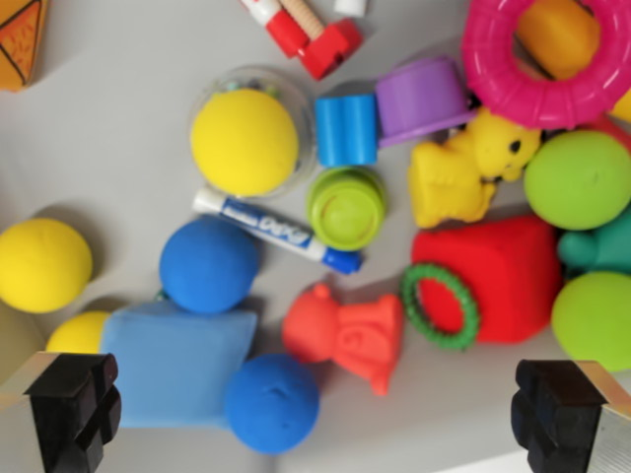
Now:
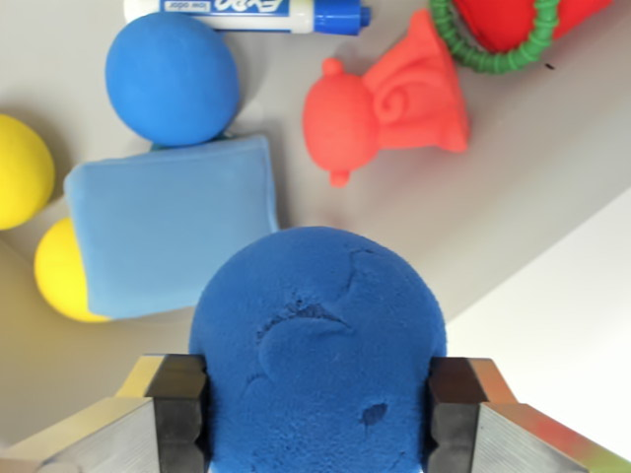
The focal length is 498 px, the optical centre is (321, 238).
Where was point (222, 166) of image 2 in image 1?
[218, 332]
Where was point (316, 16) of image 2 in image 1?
[325, 256]
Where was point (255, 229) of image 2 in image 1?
[223, 382]
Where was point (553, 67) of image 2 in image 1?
[465, 350]
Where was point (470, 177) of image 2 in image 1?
[382, 403]
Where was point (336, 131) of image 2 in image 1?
[306, 339]
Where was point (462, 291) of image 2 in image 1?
out of view
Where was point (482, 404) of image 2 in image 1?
out of view
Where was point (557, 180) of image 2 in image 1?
[433, 439]
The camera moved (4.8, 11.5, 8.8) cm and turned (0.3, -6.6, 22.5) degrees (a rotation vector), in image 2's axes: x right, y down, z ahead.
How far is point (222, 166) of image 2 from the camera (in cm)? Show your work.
In image 1: (218, 332)
Lens distortion: small
Without the rotation = (218, 332) rotated by (-0.3, 6.6, -22.5) degrees = (319, 354)
Shift in y = 354 - 166 = 188 px
Pixels from centre = 354 - 238 = 116 px
Depth = (focal length × move down - pixels from centre × move ahead) / shift = (498 × 11.5 - 116 × 8.8) / 188 = (5727 - 1020.8) / 188 = 4706.2 / 188 = 25.0 cm
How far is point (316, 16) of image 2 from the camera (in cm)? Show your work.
In image 1: (325, 256)
Lens distortion: small
Without the rotation = (325, 256) rotated by (-0.3, 6.6, -22.5) degrees = (388, 245)
Shift in y = 245 - 16 = 229 px
Pixels from centre = 245 - 238 = 7 px
Depth = (focal length × move down - pixels from centre × move ahead) / shift = (498 × 11.5 - 7 × 8.8) / 229 = (5727 - 61.6) / 229 = 5665.4 / 229 = 24.7 cm
